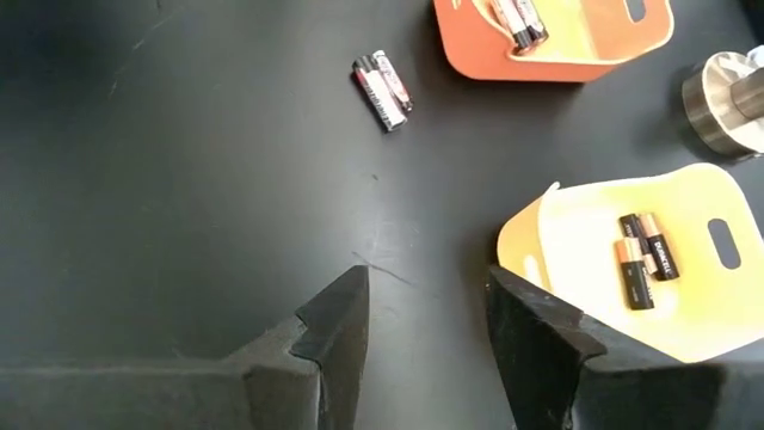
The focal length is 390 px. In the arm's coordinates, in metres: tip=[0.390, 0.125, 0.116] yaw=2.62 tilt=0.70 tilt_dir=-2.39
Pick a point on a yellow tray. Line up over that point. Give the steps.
Yellow tray: pixel (597, 245)
Spot straight below the gripper: (357, 309)
Offset right in the image ≈ 0.161 m
Offset up in the image ≈ 0.044 m
Image right, in the arm's axes = (cos(yaw), sin(yaw)) = (cos(2.62), sin(2.62)) = (-0.867, 0.498)
Image up, in the arm's axes = (-sin(yaw), cos(yaw)) = (-0.498, -0.867)
Move = offset right · image right + offset up · image up = 0.161 · (-0.867, 0.498) + 0.044 · (-0.498, -0.867) = (-0.161, 0.042) m
New position = tip + move = (0.390, 0.125) + (-0.161, 0.042) = (0.229, 0.167) m
Length of the move = √((-0.161)² + 0.042²) = 0.166 m
Lined up to begin with (within 0.02 m)? 0.166 ≥ 0.02, so no
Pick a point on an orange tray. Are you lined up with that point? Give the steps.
Orange tray: pixel (511, 67)
Spot straight below the gripper: (357, 309)
Offset right in the image ≈ 0.096 m
Offset up in the image ≈ 0.156 m
Image right, in the arm's axes = (cos(yaw), sin(yaw)) = (cos(2.62), sin(2.62)) = (-0.867, 0.498)
Image up, in the arm's axes = (-sin(yaw), cos(yaw)) = (-0.498, -0.867)
Move = offset right · image right + offset up · image up = 0.096 · (-0.867, 0.498) + 0.156 · (-0.498, -0.867) = (-0.161, -0.087) m
New position = tip + move = (0.390, 0.125) + (-0.161, -0.087) = (0.229, 0.038) m
Length of the move = √((-0.161)² + (-0.087)²) = 0.183 m
Lined up (within 0.02 m)? 0.183 ≥ 0.02, so no
